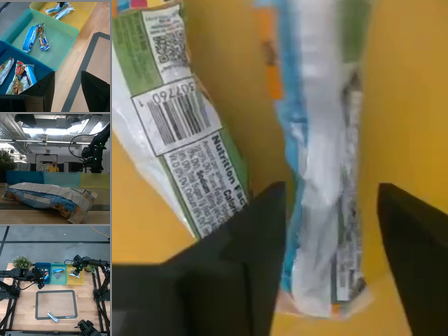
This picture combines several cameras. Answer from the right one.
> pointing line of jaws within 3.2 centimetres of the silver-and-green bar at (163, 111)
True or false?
False.
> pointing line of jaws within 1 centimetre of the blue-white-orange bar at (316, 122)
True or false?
False.
